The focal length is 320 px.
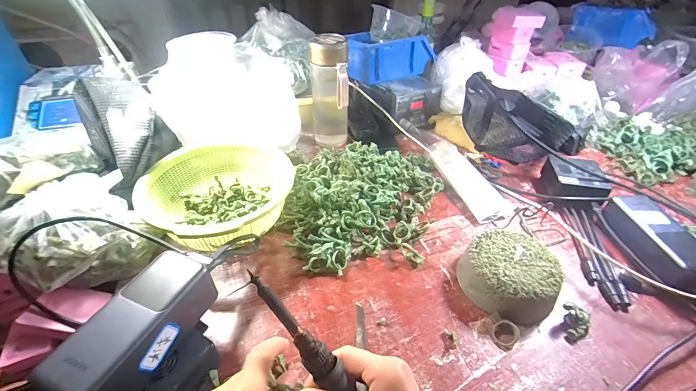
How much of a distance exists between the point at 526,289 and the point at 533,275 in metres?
0.022

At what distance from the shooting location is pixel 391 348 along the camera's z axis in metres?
0.343

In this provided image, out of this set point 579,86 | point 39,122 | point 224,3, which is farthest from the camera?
point 224,3

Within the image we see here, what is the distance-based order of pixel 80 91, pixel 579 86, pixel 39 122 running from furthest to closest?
pixel 579 86 → pixel 39 122 → pixel 80 91

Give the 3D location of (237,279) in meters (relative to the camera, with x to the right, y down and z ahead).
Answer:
(-0.138, 0.105, 0.406)

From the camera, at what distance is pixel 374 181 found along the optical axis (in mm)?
513

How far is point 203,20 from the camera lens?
1.171 metres

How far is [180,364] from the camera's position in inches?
11.06

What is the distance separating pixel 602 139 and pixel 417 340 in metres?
0.572

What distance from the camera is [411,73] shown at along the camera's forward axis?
692mm

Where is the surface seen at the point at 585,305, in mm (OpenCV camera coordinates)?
(282, 131, 386)

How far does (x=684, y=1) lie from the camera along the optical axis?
89.8 centimetres

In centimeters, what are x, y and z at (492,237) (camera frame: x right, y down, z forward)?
(18.2, 5.3, 40.7)

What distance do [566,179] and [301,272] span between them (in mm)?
413

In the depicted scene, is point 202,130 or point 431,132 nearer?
point 202,130

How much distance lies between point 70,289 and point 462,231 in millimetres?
502

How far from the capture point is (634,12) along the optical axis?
28.35 inches

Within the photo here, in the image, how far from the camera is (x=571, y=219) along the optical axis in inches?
19.24

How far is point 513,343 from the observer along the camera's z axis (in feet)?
1.126

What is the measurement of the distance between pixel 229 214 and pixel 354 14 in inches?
46.57

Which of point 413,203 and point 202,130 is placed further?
point 202,130

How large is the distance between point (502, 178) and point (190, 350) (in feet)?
1.736
